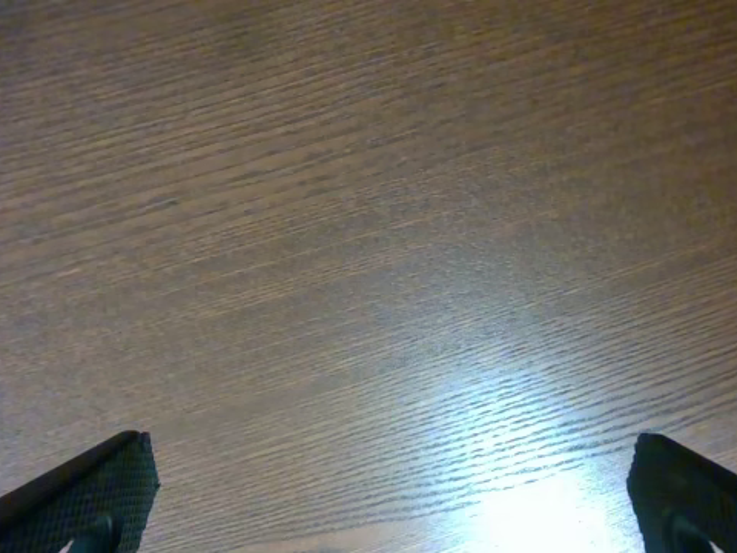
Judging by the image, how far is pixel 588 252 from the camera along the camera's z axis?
230mm

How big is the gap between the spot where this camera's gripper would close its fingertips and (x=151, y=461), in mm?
45

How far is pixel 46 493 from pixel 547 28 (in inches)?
8.86

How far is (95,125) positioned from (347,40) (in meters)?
0.103

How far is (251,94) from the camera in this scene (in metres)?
0.197

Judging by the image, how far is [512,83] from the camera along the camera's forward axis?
0.209 metres

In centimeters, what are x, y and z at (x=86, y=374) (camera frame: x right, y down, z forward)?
(-11.9, 4.1, 21.5)

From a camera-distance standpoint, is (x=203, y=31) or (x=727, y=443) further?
(x=727, y=443)

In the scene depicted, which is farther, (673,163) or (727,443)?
(727,443)

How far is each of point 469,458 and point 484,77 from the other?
0.589ft

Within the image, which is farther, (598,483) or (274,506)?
(598,483)

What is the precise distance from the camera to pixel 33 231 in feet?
0.655

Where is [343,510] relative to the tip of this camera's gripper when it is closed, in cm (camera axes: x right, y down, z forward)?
(-1.6, 8.1, 15.0)

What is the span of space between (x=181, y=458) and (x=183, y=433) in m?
0.012

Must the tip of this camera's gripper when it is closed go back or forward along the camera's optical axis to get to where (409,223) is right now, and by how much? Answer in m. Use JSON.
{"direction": "forward", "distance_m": 0.122}

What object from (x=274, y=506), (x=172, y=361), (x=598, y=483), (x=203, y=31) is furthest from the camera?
(x=598, y=483)

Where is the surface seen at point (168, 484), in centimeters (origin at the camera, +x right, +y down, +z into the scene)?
(-9.1, 9.5, 23.1)

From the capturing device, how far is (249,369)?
223 mm

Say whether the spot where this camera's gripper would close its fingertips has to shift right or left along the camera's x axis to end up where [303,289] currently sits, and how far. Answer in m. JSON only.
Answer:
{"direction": "left", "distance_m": 0.031}

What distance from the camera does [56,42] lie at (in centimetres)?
18.6

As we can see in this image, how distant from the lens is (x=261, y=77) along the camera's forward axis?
0.645 feet

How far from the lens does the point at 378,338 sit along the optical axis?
0.746 ft

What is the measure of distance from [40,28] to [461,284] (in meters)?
0.192

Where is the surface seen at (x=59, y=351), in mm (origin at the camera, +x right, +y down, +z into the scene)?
(-129, 31, 211)

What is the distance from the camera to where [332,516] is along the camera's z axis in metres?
0.245

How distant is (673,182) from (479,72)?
107 millimetres

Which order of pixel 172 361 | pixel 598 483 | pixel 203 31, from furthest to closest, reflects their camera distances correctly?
pixel 598 483, pixel 172 361, pixel 203 31
